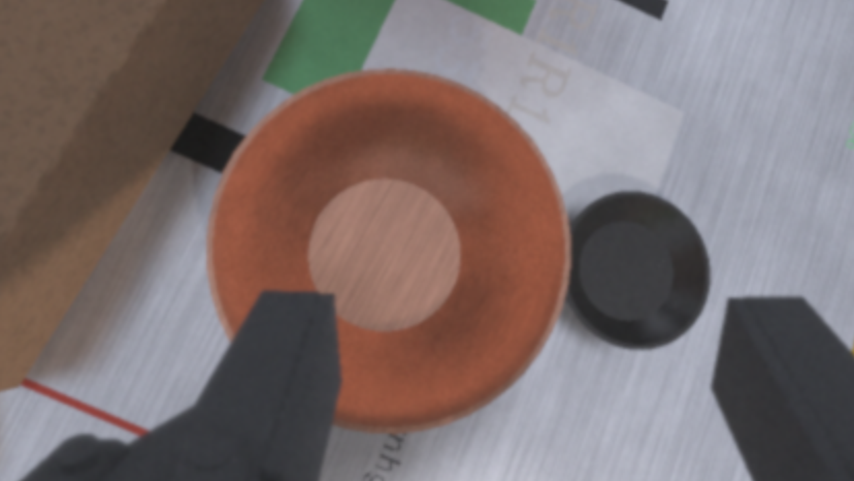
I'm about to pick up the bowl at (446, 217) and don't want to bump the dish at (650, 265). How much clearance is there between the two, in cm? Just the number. 1.6
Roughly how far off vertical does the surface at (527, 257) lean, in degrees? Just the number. 33
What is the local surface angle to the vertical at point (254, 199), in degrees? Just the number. 32
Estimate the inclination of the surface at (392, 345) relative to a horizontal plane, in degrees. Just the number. 42
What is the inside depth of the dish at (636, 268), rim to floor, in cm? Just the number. 0.8
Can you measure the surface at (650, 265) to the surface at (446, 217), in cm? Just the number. 7.1
